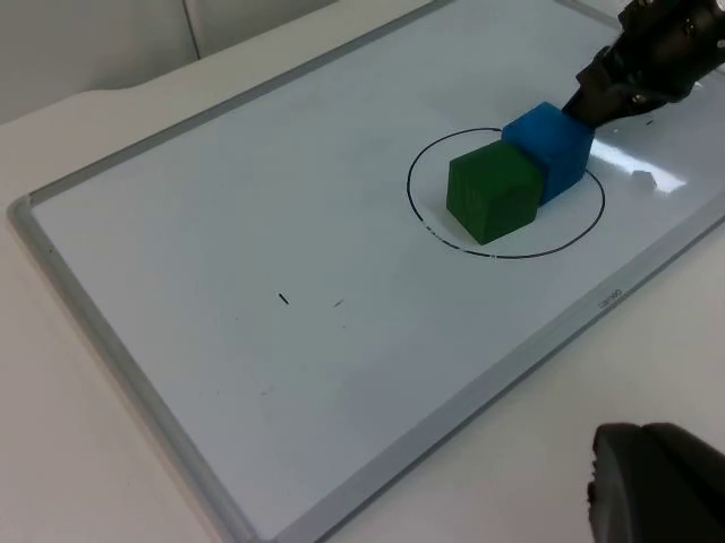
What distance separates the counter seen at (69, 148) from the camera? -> Somewhere near 63.8 cm.
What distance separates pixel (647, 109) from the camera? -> Somewhere near 49.6 cm.
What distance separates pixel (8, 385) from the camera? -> Somewhere near 46.8 cm.
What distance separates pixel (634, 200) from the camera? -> Somewhere near 55.1 cm.
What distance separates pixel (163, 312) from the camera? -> Somewhere near 50.1 cm.
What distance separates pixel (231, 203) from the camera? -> Somewhere near 57.4 cm.
